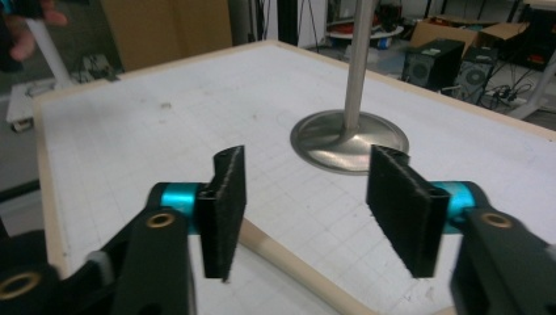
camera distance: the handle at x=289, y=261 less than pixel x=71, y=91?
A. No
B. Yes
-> B.
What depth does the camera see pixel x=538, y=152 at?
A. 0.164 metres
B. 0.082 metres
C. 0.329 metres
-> C.
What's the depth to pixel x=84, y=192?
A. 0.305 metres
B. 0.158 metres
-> A.
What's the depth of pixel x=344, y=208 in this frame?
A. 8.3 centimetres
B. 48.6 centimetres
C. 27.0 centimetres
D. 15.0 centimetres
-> C.
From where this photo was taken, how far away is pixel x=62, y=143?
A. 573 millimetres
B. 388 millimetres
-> B.
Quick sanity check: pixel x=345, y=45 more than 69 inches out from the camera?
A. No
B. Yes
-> B.
